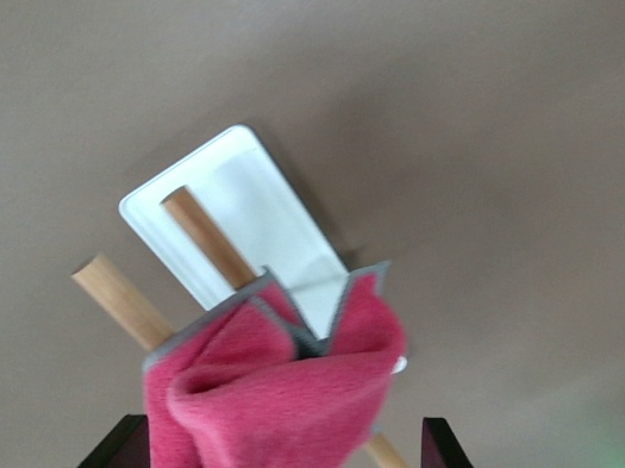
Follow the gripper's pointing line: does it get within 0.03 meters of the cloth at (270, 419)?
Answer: yes
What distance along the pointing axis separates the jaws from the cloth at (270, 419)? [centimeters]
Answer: approximately 3.0 centimeters
